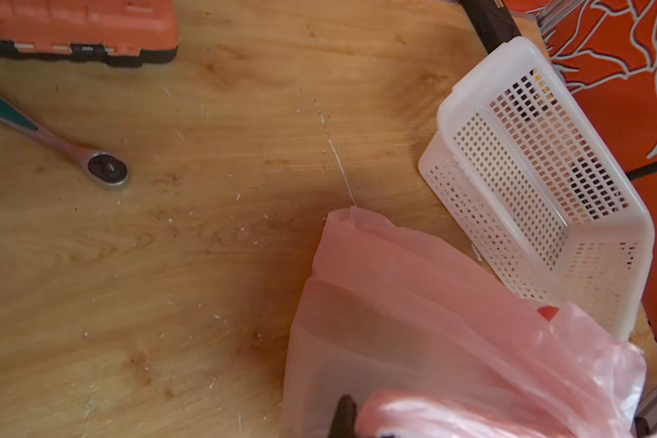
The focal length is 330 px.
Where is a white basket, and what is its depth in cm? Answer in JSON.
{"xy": [519, 169], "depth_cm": 55.4}
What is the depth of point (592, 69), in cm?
71.6
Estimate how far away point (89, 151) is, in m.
0.280
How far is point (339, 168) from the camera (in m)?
0.404
